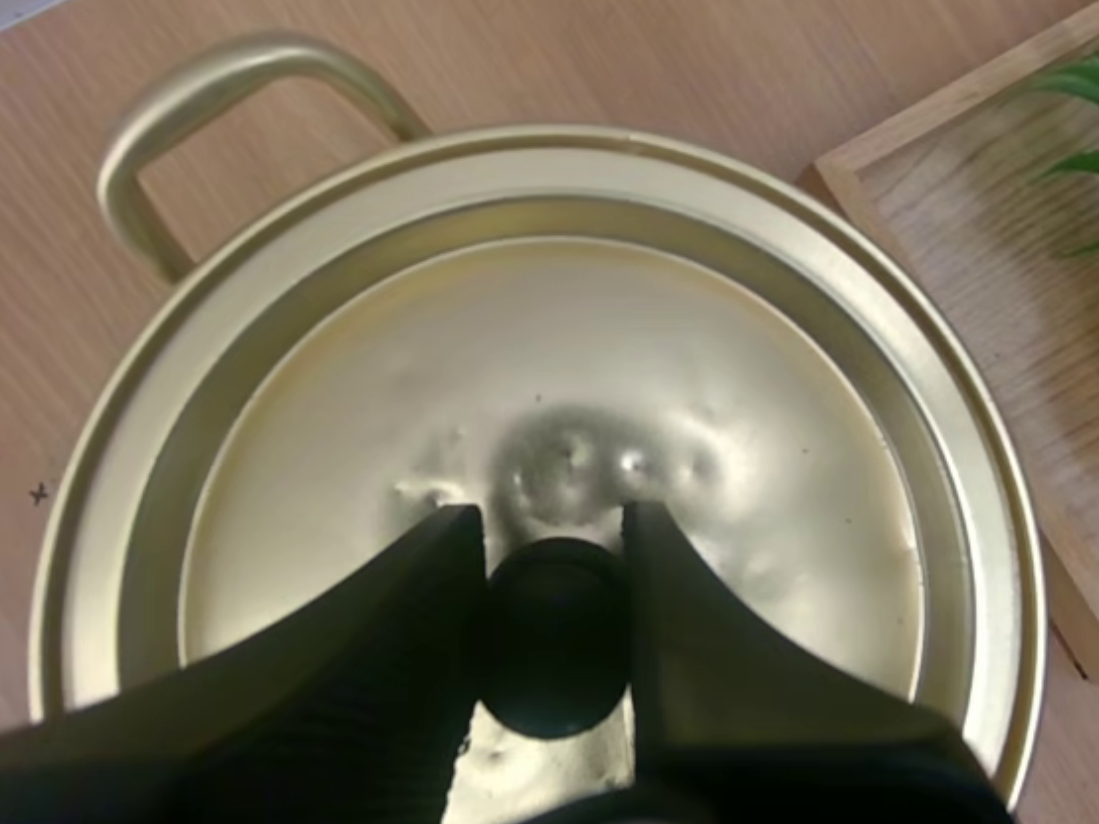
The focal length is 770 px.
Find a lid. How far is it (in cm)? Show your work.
Location: (547, 325)
Edges: (101, 401), (1020, 483)
Apparent span = √((1020 - 101)² + (483 - 401)²) = 923 px
Physical span ≈ 16.1 cm
Distance from the camera = focal length · physical span / apparent span = 770 · 16.1 / 923 = 13.4 cm
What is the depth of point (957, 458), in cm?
14.1
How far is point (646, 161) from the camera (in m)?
0.138
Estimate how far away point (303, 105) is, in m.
0.214
